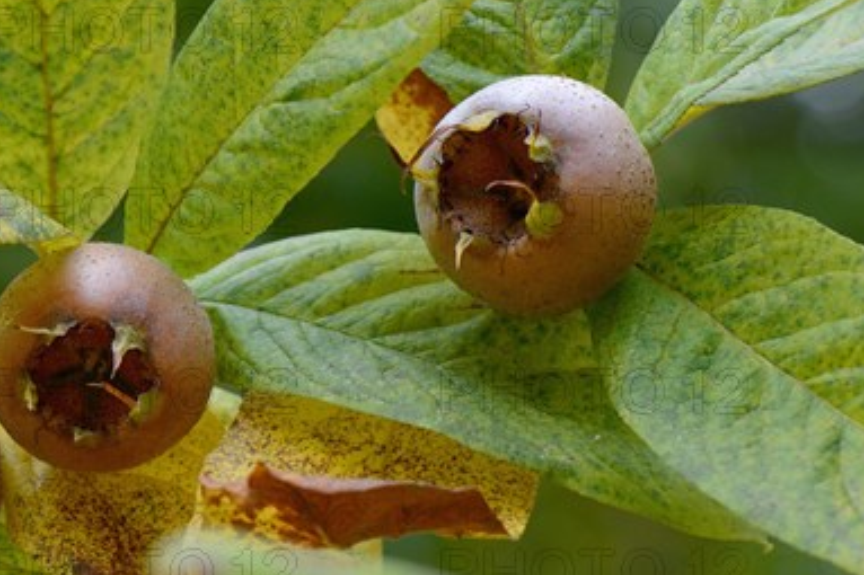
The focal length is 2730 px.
[request] How far away from the viewer does the medlar fruit located at (535, 195) sit? I need it in m. Answer in a sentence.
[reply] As far as I can tell, the medlar fruit located at (535, 195) is 0.423m from the camera.
[request] Ignore everything else; how wide is the medlar fruit located at (535, 195)? I need it in m. Answer in a sentence.
[reply] Measured across, the medlar fruit located at (535, 195) comes to 0.037m.
[request] Compared to 0.01m, is the fruit calyx located at (497, 181) wider?
[reply] Yes.
